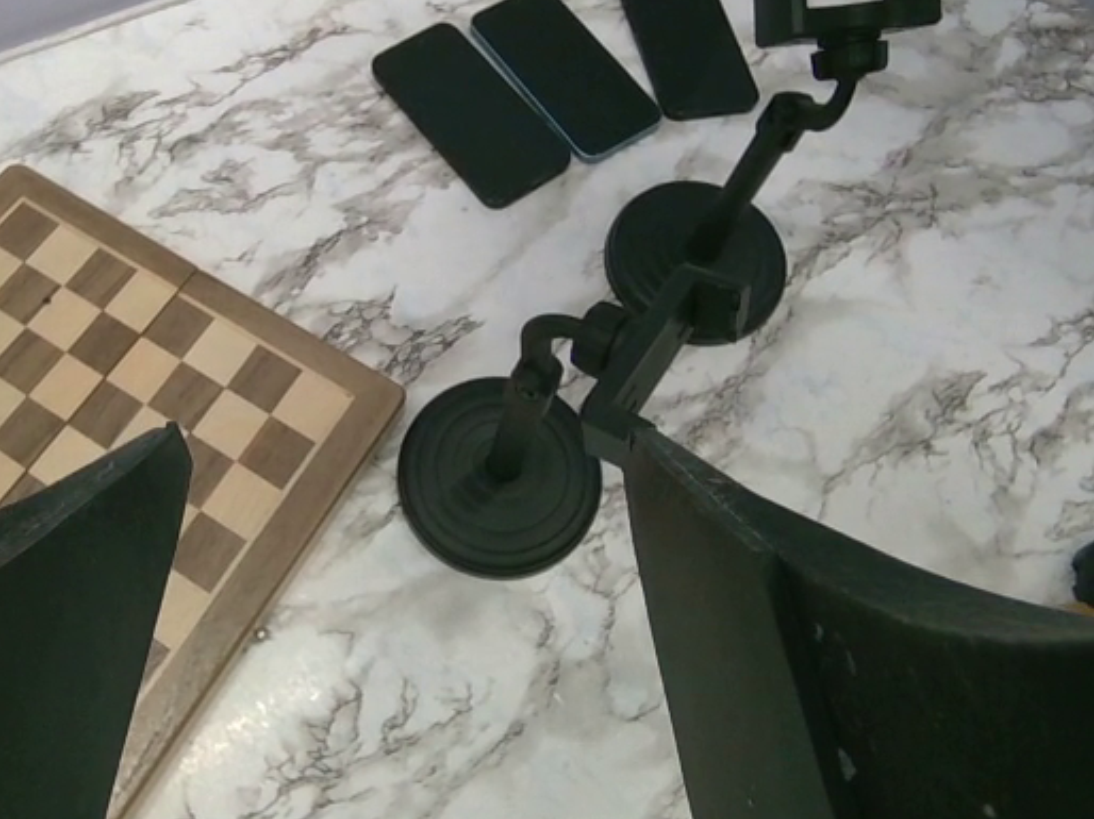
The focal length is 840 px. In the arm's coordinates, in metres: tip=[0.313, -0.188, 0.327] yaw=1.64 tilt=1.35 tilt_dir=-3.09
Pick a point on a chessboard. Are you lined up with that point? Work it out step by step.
Chessboard: pixel (43, 335)
Spot straight below the gripper: (399, 660)
Error right in the image ~ -0.201 m
Error up in the image ~ 0.166 m
Image right, in the arm's axes = (cos(yaw), sin(yaw)) = (cos(1.64), sin(1.64)) = (-0.069, 0.998)
Image up, in the arm's axes = (-sin(yaw), cos(yaw)) = (-0.998, -0.069)
Move = error right * image right + error up * image up = -0.201 * (-0.069, 0.998) + 0.166 * (-0.998, -0.069) = (-0.152, -0.212) m
Goal = tip + move = (0.313, -0.188) + (-0.152, -0.212) = (0.161, -0.400) m
Length of the move = sqrt((-0.152)**2 + (-0.212)**2) = 0.261 m
Lined up (within 0.02 m)? 0.261 >= 0.02, so no
